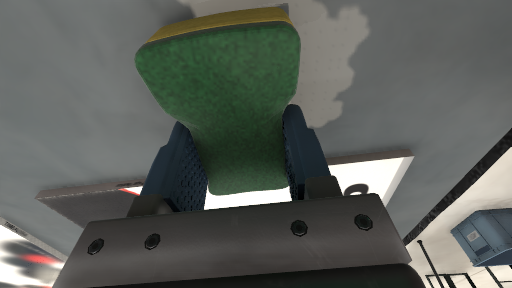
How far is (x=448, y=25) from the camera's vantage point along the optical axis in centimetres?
10.6

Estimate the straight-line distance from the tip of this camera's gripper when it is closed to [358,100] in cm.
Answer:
7.7

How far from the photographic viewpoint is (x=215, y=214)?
2.62 inches

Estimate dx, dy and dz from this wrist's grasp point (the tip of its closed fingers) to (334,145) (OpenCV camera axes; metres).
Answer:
(0.068, 0.006, 0.032)

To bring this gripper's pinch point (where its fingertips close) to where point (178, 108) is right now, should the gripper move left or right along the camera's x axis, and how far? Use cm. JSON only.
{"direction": "left", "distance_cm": 2.7}

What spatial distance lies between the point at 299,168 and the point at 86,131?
0.147m

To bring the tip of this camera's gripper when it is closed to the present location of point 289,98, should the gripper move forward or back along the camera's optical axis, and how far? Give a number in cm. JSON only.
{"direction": "back", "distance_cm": 3.5}

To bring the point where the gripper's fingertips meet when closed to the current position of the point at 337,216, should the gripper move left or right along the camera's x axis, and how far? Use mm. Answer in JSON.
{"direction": "right", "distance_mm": 32}

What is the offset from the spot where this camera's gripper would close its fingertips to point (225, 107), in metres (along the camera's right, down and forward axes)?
(-0.005, -0.012, -0.034)

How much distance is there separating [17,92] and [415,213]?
0.362 m

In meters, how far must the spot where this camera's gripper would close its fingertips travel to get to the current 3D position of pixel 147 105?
0.062

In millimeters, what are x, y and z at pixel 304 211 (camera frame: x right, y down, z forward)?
(14, 20, 64)

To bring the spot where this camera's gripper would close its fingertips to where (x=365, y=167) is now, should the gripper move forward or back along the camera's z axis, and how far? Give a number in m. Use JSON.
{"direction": "forward", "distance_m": 0.039}

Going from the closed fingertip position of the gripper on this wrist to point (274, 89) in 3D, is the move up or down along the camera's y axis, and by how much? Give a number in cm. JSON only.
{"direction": "up", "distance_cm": 1.9}

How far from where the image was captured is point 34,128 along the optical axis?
14.2cm

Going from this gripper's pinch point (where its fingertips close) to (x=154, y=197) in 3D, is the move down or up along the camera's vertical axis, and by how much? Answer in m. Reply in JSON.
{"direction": "down", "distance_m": 0.025}

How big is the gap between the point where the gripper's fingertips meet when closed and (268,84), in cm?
4.7

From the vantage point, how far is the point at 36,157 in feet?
0.527

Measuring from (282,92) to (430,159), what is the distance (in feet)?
0.536

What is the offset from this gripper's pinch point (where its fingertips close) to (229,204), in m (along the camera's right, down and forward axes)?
(-0.017, 0.063, 0.071)
